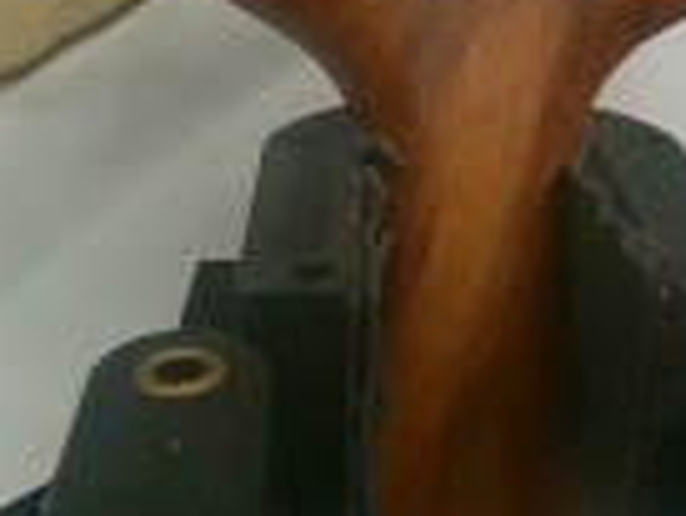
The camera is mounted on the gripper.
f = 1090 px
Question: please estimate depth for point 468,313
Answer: Its depth is about 8.4 centimeters.

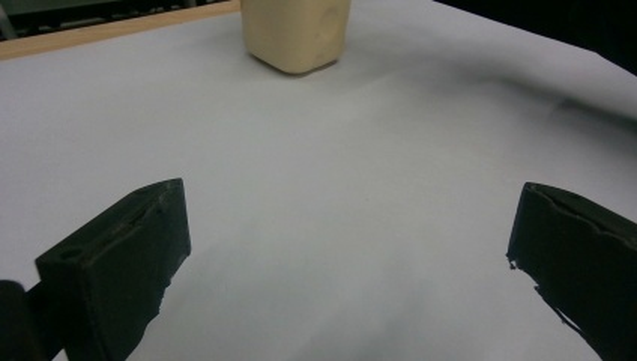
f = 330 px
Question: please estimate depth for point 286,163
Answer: Its depth is about 22.6 centimeters.

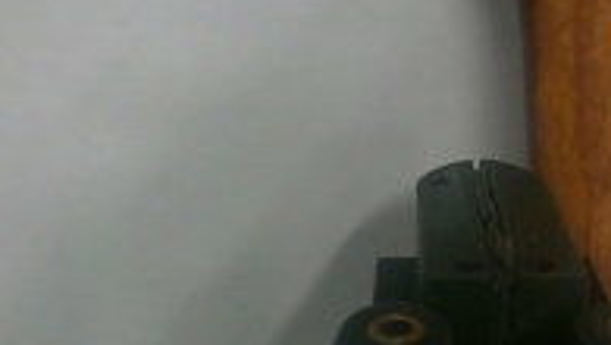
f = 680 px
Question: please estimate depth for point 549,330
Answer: Its depth is about 7.1 centimeters.

